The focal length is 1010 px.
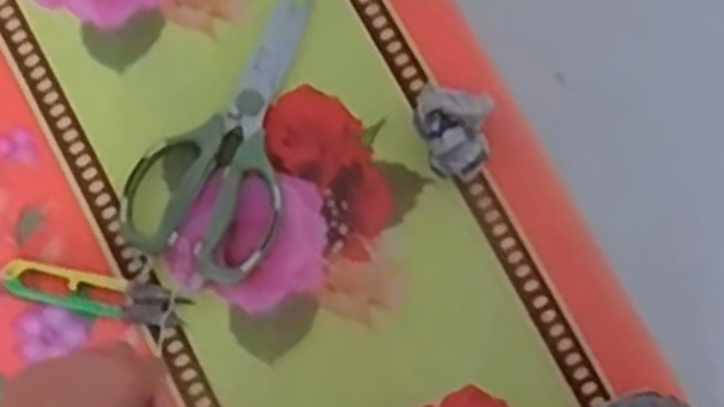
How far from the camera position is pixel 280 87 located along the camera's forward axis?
688 millimetres

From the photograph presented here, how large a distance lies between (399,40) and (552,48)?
105 mm

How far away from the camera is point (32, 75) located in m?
0.706

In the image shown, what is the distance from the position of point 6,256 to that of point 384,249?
0.254 metres

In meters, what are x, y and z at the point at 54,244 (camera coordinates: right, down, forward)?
(-0.205, 0.027, 0.680)

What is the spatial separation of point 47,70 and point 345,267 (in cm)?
25.1

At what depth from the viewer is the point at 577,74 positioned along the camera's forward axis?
0.687 metres

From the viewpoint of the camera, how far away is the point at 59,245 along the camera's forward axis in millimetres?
680

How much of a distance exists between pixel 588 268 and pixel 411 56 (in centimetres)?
18.8

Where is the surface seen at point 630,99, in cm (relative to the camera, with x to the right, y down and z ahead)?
(18.3, -7.1, 67.9)

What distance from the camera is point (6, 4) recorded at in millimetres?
718

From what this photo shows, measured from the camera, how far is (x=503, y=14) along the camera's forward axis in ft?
2.284

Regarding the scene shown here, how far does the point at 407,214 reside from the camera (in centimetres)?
66.7

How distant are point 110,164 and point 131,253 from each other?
6.3 centimetres

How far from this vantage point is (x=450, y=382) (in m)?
0.651

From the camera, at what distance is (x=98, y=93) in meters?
0.696

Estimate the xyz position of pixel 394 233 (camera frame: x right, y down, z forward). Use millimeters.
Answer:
(21, 20, 666)

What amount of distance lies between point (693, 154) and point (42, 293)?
1.454 feet
